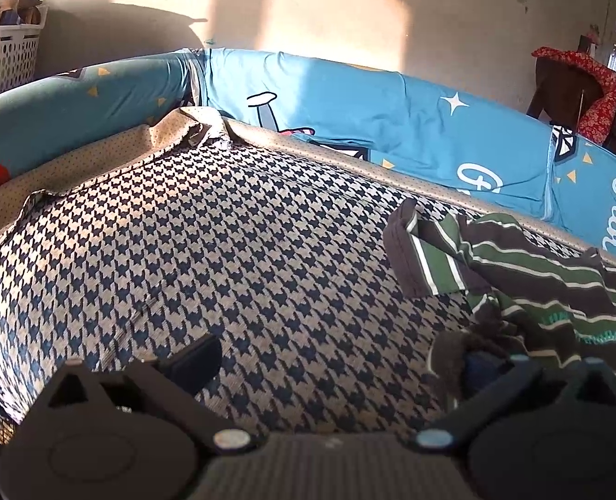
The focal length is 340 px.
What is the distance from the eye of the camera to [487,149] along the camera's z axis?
1.609 ft

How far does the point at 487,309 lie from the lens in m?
0.300

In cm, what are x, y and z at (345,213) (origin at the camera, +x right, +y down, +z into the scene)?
(4.8, -4.8, 44.0)

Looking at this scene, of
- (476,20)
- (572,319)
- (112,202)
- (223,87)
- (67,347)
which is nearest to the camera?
(67,347)

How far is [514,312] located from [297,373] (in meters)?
0.230

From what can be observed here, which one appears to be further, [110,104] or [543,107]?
[543,107]

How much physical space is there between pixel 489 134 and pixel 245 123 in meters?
0.440

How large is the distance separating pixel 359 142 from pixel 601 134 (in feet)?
3.628

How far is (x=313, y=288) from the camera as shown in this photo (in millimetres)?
330

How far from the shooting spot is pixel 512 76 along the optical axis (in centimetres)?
123.5

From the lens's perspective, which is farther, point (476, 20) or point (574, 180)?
point (476, 20)

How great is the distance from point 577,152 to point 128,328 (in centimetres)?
67.0

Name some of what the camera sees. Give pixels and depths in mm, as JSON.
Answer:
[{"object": "houndstooth bed cover", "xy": [234, 239], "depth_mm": 371}, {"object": "blue cartoon-print bolster", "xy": [372, 115], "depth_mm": 540}]

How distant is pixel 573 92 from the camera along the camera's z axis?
1.031 metres

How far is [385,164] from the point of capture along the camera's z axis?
54.2 centimetres

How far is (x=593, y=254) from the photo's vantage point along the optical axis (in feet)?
1.287

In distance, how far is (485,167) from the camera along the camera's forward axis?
0.498 metres

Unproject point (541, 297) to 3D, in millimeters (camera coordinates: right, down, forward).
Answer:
(276, 56, 337)
